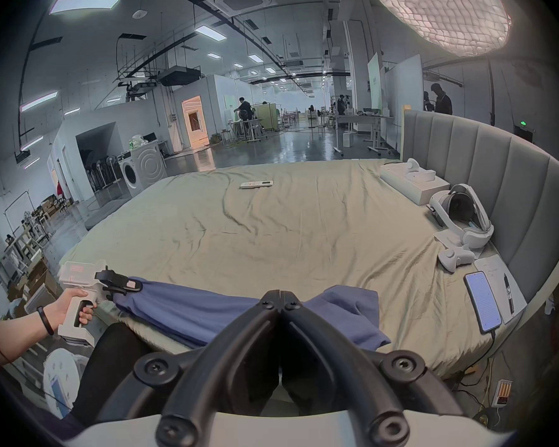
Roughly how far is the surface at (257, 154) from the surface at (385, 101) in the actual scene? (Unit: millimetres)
3118 mm
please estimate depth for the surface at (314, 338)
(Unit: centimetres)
6.4 cm
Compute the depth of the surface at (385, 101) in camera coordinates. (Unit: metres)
2.753 m
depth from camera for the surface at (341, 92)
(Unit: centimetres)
507.5 cm
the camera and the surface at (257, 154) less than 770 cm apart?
yes
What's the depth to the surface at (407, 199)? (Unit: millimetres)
583 mm
